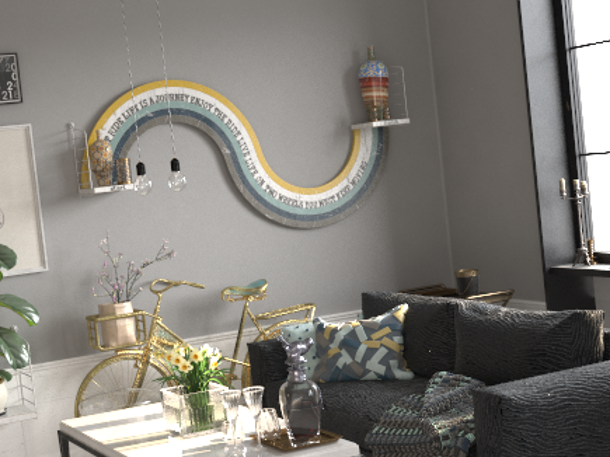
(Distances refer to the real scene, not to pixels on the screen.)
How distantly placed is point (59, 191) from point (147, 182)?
76.8 inches

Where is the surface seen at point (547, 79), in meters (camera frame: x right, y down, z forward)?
(1.34, -0.83, 6.99)

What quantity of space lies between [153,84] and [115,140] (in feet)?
1.28

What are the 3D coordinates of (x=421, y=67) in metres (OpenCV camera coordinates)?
(0.72, -1.00, 7.77)

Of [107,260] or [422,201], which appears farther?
[422,201]

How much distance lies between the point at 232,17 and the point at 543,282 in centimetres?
233

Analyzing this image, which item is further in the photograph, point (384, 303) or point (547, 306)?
point (547, 306)

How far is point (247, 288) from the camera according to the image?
22.9 feet

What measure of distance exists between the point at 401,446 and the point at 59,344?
235 cm

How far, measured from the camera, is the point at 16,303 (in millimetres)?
6368

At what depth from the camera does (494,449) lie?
15.7ft

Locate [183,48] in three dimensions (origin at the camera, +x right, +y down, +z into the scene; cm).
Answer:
(-70, -103, 705)

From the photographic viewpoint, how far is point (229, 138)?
23.4 ft

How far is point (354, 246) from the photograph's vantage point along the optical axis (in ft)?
24.8

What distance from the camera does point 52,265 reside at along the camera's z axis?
22.0ft

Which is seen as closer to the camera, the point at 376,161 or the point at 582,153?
the point at 582,153

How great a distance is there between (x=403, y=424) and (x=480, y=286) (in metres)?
2.48

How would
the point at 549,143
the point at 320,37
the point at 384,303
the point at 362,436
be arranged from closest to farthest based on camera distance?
the point at 362,436 → the point at 384,303 → the point at 549,143 → the point at 320,37

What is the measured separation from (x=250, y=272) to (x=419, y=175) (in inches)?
51.0

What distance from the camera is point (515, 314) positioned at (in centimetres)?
563

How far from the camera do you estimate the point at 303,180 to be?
292 inches

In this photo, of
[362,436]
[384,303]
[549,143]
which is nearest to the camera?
[362,436]

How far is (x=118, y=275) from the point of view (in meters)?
6.88
